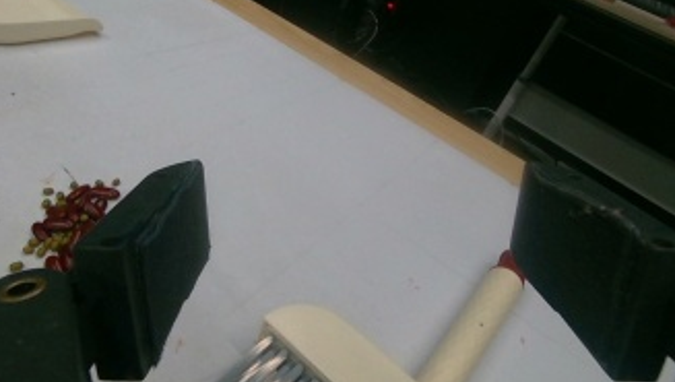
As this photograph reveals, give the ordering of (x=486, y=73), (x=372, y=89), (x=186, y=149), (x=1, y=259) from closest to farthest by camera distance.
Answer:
(x=1, y=259) → (x=186, y=149) → (x=372, y=89) → (x=486, y=73)

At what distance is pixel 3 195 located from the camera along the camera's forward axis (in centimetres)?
24.2

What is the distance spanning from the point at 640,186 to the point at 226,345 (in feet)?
5.60

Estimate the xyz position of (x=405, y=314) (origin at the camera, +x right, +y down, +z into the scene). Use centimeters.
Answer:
(4.0, 7.3, 26.9)

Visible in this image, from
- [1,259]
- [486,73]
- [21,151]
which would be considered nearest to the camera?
[1,259]

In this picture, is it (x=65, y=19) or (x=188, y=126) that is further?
(x=65, y=19)

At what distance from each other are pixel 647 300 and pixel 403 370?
16.7 centimetres

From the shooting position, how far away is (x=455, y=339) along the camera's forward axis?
25.7cm

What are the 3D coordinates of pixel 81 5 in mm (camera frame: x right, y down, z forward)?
(-251, -182, 424)

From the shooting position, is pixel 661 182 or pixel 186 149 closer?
pixel 186 149

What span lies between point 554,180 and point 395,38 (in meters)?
2.06

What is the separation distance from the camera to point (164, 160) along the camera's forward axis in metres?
0.30

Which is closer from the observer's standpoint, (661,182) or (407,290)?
(407,290)

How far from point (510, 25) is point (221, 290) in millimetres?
1655

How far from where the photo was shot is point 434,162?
407 mm

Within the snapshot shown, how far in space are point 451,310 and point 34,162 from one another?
0.27 meters

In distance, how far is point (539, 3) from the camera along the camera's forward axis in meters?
1.00

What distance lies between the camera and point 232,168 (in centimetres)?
31.7

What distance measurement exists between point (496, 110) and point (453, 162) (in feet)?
4.70

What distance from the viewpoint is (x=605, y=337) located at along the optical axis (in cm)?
7.5

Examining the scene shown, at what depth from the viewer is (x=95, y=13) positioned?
42.2 centimetres

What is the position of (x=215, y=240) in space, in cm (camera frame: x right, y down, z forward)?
(-7.2, 2.9, 26.5)

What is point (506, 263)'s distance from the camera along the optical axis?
0.30 meters
